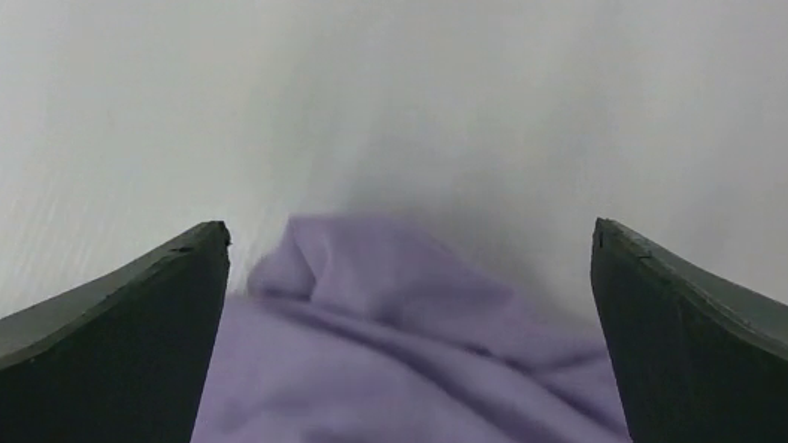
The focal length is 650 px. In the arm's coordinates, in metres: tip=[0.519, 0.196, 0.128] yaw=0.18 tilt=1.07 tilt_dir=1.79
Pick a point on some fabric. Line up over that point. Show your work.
Fabric: at (400, 400)
Going straight down, the gripper lands at: (429, 252)
Error right in the image ≈ -0.012 m
Error up in the image ≈ -0.058 m
Image right, in the arm's axes = (cos(yaw), sin(yaw)) = (cos(0.18), sin(0.18)) = (0.984, 0.179)
Image up, in the arm's axes = (-sin(yaw), cos(yaw)) = (-0.179, 0.984)
Move = error right × image right + error up × image up = -0.012 × (0.984, 0.179) + (-0.058) × (-0.179, 0.984) = (-0.001, -0.059) m
Target = tip + move = (0.519, 0.196) + (-0.001, -0.059) = (0.518, 0.137) m
Distance to move = √((-0.001)² + (-0.059)²) = 0.059 m
Already lined up (within 0.02 m)? 0.059 ≥ 0.02, so no
